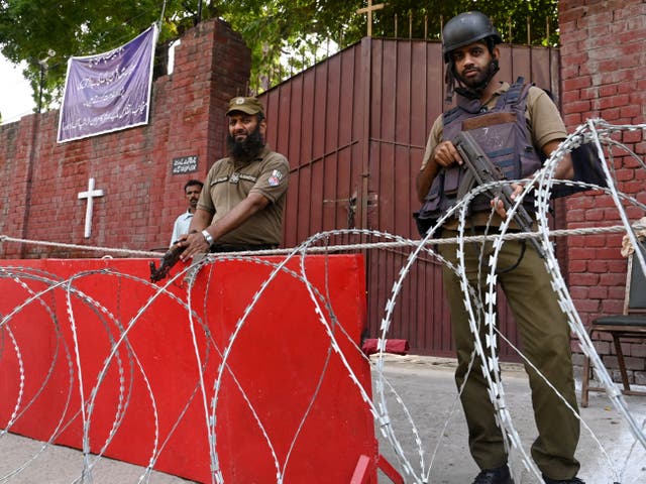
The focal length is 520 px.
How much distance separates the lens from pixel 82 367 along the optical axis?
8.68ft

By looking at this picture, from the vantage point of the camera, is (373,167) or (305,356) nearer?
(305,356)

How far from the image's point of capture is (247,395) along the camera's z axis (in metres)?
2.11

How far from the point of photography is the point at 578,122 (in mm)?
3793

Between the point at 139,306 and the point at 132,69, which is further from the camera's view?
the point at 132,69

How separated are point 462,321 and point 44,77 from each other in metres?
8.88

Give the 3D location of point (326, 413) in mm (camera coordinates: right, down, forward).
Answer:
(13, 641, 1937)

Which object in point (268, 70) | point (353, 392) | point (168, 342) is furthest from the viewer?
point (268, 70)

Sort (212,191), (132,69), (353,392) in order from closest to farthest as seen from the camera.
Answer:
(353,392) < (212,191) < (132,69)

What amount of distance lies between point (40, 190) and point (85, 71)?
1884 mm

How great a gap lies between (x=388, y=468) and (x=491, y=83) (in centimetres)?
156

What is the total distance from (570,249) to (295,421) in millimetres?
2671

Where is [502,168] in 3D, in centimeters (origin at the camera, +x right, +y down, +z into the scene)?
(65, -27, 188)

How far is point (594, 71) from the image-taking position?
3.81 metres

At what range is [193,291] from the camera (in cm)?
226

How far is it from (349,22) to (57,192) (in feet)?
17.0

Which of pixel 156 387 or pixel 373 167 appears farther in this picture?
pixel 373 167

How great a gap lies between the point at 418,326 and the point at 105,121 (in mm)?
4903

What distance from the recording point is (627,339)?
11.5 ft

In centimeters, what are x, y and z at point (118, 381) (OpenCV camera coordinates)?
(-99, 68, 252)

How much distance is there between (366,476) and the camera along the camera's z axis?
178cm

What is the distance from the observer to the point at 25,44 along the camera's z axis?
27.2 ft

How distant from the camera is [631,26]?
3.68 m
